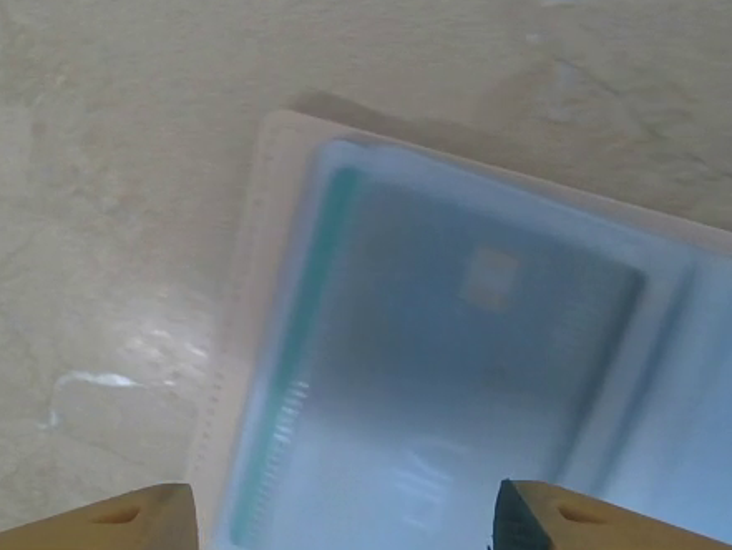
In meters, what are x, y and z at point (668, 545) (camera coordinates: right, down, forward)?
(0.034, 0.030, 0.073)

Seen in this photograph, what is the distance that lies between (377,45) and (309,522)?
0.340ft

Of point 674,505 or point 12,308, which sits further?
point 12,308

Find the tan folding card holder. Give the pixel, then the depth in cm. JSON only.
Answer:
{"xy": [268, 299], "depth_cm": 14.4}

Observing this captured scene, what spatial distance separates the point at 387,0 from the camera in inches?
5.11

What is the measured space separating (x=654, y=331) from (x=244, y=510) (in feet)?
0.315

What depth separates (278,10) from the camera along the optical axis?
0.134 meters

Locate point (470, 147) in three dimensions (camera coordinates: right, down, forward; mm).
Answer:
(21, -26, 132)

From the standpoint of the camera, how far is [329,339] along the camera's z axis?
13.6 centimetres

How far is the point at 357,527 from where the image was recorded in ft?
0.473

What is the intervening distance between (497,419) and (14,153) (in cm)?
12.3

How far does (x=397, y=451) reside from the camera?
13.8 cm

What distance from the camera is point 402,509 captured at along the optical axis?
141mm

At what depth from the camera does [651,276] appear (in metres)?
0.124

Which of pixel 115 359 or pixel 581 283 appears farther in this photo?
pixel 115 359

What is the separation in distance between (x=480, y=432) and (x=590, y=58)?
7.6 cm

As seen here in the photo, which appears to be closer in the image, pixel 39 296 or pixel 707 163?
pixel 707 163

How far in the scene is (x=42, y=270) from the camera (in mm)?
152
